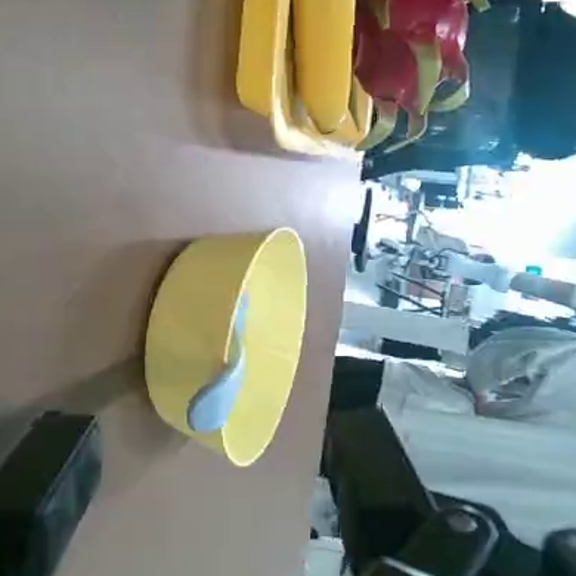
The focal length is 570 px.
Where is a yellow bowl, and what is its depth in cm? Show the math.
Location: (180, 347)
Endpoints: (207, 446), (240, 235)
Size in the image = √((240 − 207)² + (446 − 235)²) = 214 px
Real size ≈ 9.6 cm
Distance from the camera = focal length × real size ÷ size in the image = 570 × 9.6 ÷ 214 = 25.6 cm
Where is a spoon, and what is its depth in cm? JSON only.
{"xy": [213, 403], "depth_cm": 20.2}
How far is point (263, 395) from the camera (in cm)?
31.9
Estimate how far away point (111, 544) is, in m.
0.26
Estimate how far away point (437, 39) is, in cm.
38.4
